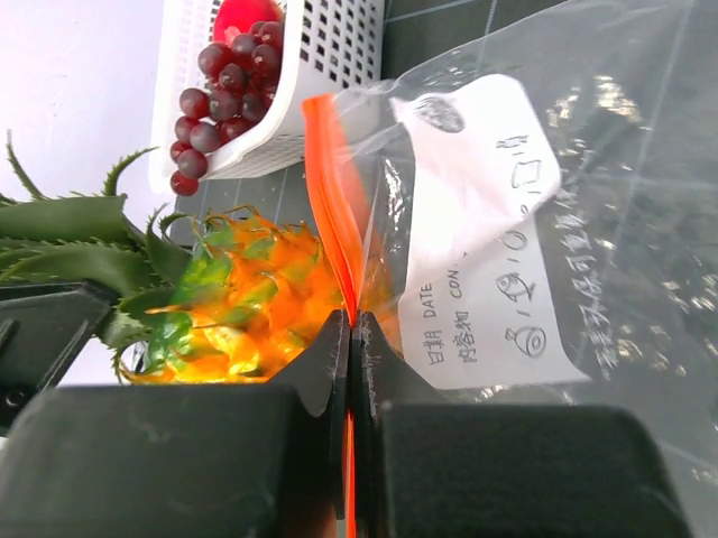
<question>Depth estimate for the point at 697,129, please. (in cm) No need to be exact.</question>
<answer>Roughly 18 centimeters.</answer>
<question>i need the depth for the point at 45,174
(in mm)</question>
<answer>Somewhere near 623 millimeters.</answer>
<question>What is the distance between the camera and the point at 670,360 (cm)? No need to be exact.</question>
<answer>Around 18 centimeters.</answer>
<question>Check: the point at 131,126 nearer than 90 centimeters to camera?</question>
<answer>yes</answer>
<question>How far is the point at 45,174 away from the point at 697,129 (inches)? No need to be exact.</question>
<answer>The distance is about 29 inches.</answer>
